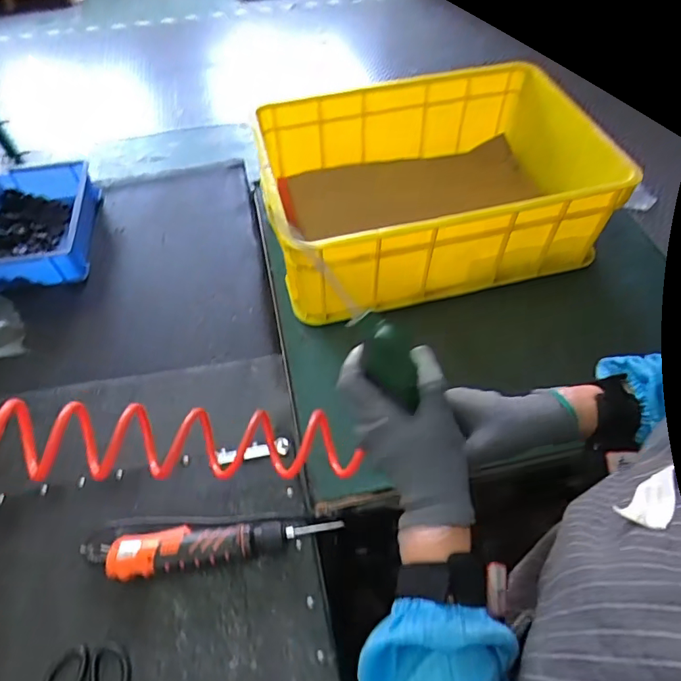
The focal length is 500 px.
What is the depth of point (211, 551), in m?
0.652
